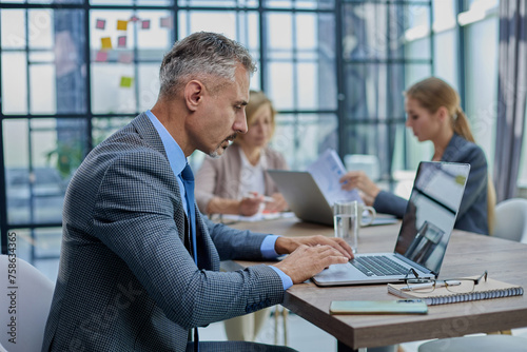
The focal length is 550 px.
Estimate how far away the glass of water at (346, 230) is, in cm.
166.5
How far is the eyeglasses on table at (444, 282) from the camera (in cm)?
106.4
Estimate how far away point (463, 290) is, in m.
1.010
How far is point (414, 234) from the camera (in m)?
1.302
